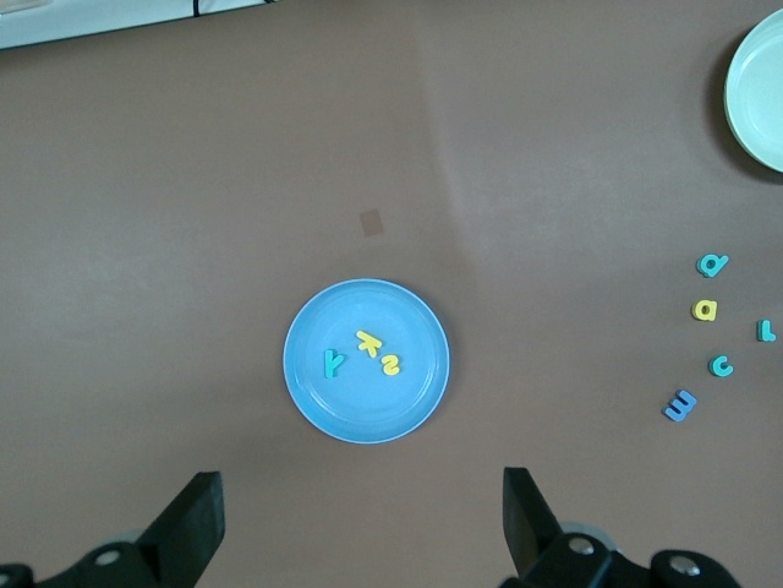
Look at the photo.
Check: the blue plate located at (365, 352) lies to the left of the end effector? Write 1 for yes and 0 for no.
1
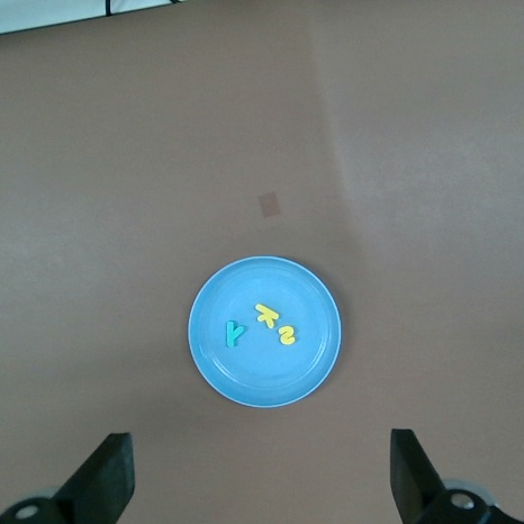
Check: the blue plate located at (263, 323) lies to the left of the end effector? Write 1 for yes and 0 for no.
1
